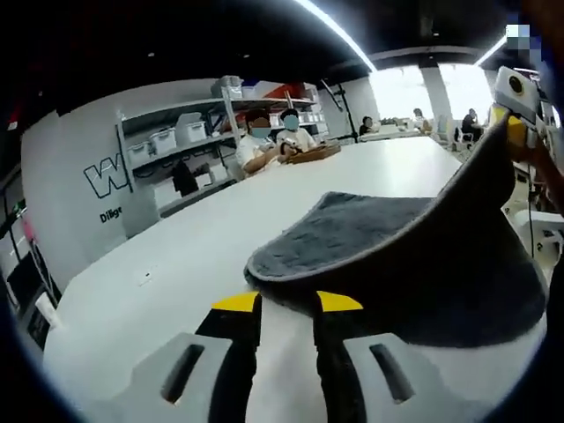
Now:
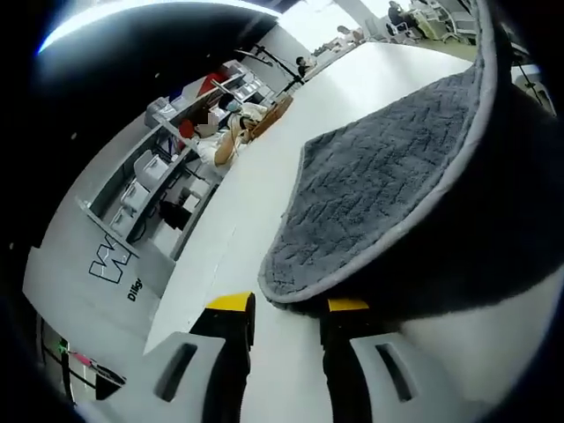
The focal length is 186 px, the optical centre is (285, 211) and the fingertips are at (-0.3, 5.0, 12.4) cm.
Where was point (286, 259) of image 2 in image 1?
[274, 256]
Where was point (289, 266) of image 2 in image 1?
[275, 261]
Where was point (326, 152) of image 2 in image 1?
[340, 206]
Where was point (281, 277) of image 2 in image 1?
[267, 264]
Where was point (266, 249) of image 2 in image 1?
[261, 244]
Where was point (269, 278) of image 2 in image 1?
[257, 261]
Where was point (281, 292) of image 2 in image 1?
[263, 273]
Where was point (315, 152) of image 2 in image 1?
[332, 203]
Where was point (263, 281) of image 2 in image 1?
[251, 262]
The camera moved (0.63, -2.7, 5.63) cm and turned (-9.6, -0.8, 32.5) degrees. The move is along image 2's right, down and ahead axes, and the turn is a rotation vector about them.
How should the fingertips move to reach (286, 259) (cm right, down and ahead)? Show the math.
Same point in image 1: (274, 256)
Lens distortion: small
With the camera's turn undone = (274, 256) rotated by (9.6, 0.8, -32.5) degrees = (293, 224)
Disparity in y = 224 - 259 = -35 px
Pixels from centre = 224 - 211 = 13 px
Depth = (focal length · move down - pixels from centre · move ahead) / disparity = (186 · (-2.7) - 13 · 5.63) / (-35) = (-502.2 - 73.19) / (-35) = -575.39 / (-35) = 16.4 cm
Right of the camera = (x - centre x) · depth / focal length = (286 - 285) · 16.4 / 186 = 0.1 cm
Down from the camera = (y - centre y) · depth / focal length = (259 - 211) · 16.4 / 186 = 4.2 cm
From the fingertips = (right, down, depth) - fingertips = (0.1, 4.2, 16.4) - (-0.3, 5.0, 12.4) = (0.4, -0.8, 4.0) cm
Between the fingers? no
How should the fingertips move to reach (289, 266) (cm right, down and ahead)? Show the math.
Same point in image 1: (275, 261)
Lens distortion: small
With the camera's turn undone = (275, 261) rotated by (9.6, 0.8, -32.5) degrees = (297, 227)
Disparity in y = 227 - 266 = -39 px
Pixels from centre = 227 - 211 = 16 px
Depth = (focal length · move down - pixels from centre · move ahead) / disparity = (186 · (-2.7) - 16 · 5.63) / (-39) = (-502.2 - 90.08) / (-39) = -592.28 / (-39) = 15.2 cm
Right of the camera = (x - centre x) · depth / focal length = (289 - 285) · 15.2 / 186 = 0.3 cm
Down from the camera = (y - centre y) · depth / focal length = (266 - 211) · 15.2 / 186 = 4.5 cm
From the fingertips = (right, down, depth) - fingertips = (0.3, 4.5, 15.2) - (-0.3, 5.0, 12.4) = (0.6, -0.5, 2.8) cm
Between the fingers? no
